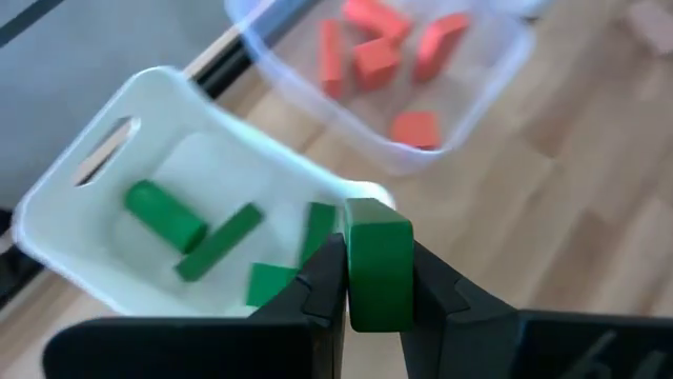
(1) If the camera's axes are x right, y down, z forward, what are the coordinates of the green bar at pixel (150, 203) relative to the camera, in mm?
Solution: (-142, 9, 256)
